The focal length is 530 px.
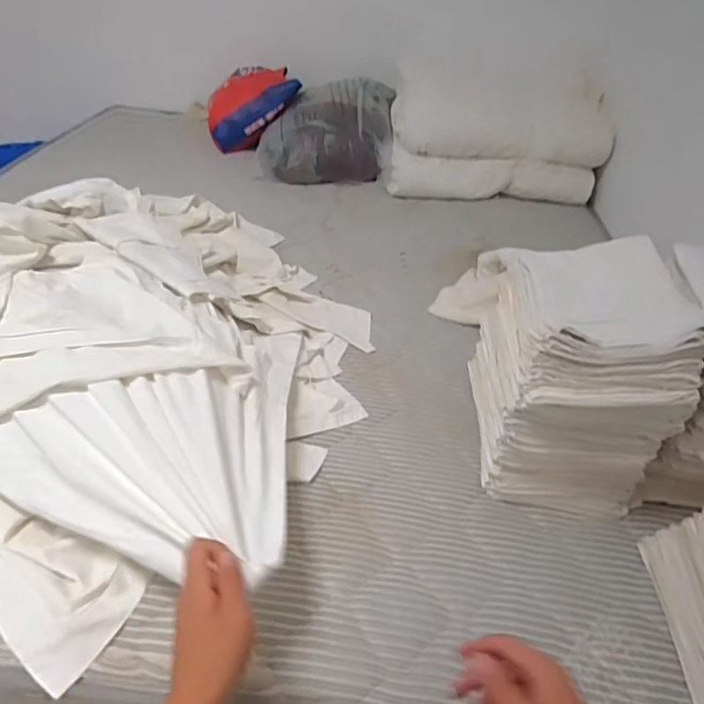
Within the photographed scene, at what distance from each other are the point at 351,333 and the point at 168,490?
54.7 centimetres

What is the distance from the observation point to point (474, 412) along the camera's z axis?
36.10 inches

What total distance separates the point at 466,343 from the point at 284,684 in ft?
2.21

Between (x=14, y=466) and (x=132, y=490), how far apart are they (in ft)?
0.56

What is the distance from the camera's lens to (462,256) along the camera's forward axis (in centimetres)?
133.4

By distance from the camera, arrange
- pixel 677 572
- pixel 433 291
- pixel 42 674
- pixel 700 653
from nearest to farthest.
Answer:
pixel 42 674 < pixel 700 653 < pixel 677 572 < pixel 433 291

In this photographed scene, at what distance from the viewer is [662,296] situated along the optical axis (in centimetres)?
64.9

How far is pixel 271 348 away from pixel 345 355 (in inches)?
5.91

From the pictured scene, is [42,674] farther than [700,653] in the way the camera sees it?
No

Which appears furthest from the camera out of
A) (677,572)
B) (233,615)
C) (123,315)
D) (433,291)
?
(433,291)

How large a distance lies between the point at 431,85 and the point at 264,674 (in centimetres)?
144.3

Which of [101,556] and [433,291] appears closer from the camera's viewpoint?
[101,556]

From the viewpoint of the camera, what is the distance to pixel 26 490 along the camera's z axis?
2.057 feet

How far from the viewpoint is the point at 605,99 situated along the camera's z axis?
58.29 inches

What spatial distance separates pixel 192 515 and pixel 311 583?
0.556 ft

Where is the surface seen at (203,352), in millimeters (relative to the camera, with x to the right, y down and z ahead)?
(-214, 1, 762)

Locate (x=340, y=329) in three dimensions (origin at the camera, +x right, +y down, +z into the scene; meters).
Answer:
(-0.022, -0.045, 1.059)

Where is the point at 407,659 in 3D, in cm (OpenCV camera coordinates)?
(6.0, 33.3, 57.3)

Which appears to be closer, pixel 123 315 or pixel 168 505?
pixel 168 505

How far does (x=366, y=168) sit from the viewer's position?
1.58 meters

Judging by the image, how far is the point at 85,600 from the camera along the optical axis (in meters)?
0.58

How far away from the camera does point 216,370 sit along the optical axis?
76.9 cm

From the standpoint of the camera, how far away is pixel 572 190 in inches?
59.57
